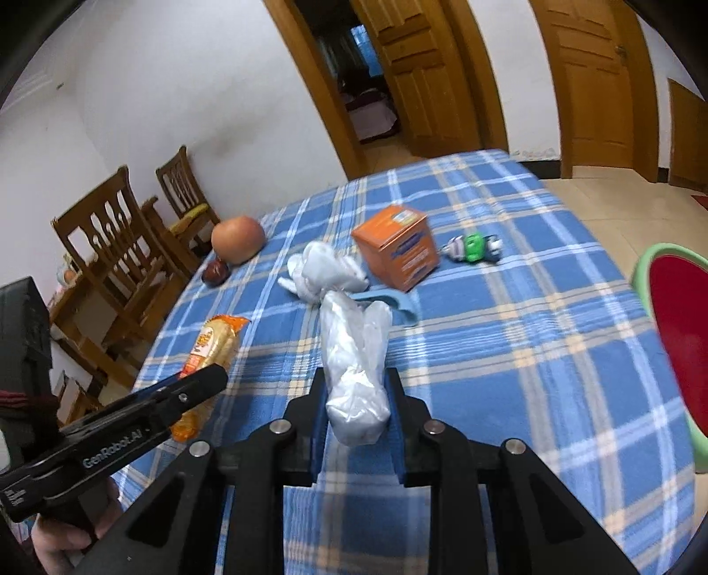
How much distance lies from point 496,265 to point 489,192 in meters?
0.13

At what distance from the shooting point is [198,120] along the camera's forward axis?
122.3cm

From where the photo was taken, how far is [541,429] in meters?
0.11

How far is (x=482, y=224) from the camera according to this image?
0.23m

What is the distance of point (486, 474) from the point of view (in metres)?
0.06

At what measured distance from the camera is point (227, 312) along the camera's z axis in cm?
29.2

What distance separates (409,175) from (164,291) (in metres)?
1.04

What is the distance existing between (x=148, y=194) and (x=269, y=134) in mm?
1271

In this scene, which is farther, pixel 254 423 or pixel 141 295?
pixel 141 295

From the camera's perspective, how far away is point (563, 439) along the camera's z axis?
3.85 inches

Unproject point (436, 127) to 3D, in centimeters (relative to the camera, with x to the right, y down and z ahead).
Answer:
(58.5, -130.1, 159.1)

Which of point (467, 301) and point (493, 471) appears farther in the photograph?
point (467, 301)

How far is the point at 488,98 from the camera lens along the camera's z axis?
3.163 ft

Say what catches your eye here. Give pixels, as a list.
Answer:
- clear plastic bag (356, 367)

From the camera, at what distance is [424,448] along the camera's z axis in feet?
0.24

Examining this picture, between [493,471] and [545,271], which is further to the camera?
[545,271]

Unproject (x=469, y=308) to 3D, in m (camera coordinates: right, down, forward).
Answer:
(0.080, 0.001, 0.179)

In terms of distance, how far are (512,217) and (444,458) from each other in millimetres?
243
